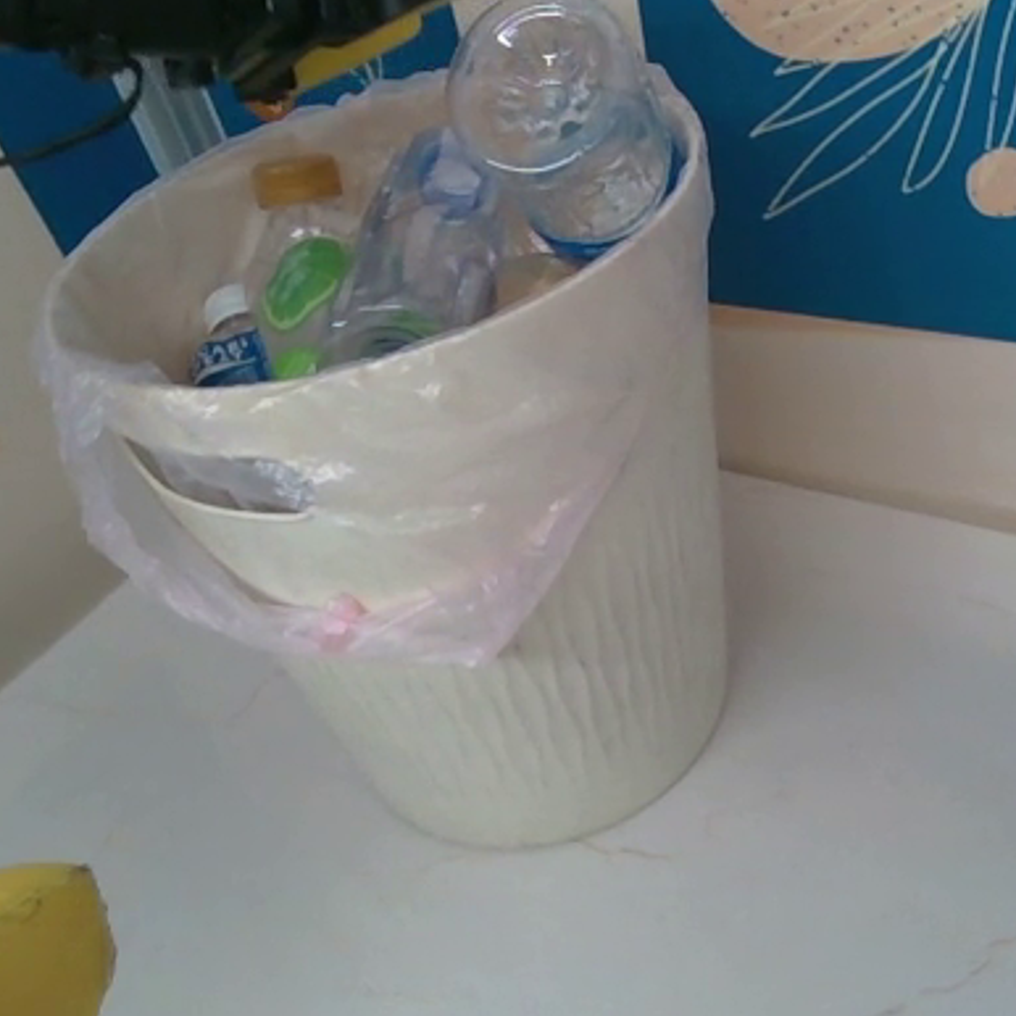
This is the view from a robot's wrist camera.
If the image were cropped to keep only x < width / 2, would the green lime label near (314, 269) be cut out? no
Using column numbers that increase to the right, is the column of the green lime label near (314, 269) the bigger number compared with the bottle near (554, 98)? no
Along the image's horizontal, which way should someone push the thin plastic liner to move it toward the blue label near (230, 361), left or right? left
